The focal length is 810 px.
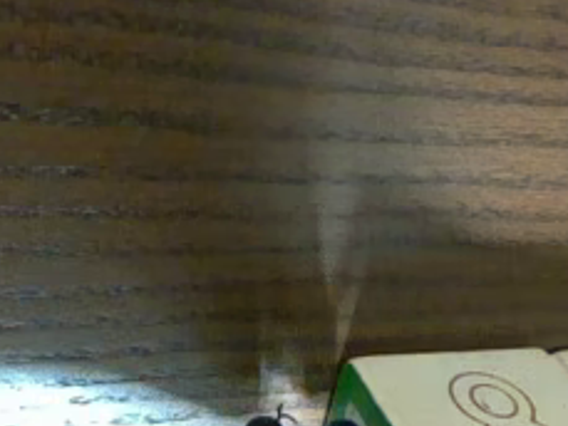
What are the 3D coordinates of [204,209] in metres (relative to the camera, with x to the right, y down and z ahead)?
(-0.009, 0.000, 0.087)

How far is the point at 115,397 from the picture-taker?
0.096 m

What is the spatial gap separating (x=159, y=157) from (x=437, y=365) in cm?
4.7

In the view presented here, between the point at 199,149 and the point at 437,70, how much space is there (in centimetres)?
2.8

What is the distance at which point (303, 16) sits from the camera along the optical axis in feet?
0.263

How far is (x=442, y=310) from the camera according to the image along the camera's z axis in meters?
0.106

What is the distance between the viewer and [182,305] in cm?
9.2

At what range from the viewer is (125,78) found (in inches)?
3.05

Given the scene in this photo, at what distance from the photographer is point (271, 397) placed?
4.07 inches

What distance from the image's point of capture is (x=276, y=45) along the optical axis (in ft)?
0.265

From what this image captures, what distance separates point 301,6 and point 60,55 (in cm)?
2.4

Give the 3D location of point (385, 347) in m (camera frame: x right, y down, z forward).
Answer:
(0.013, 0.018, 0.106)

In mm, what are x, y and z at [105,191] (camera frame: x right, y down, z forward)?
(-18, -2, 83)

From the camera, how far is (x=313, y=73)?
8.3 centimetres

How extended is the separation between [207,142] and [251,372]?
0.105ft

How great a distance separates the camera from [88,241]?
0.085m

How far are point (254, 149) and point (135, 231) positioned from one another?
0.050 ft

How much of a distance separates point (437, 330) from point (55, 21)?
0.063 m
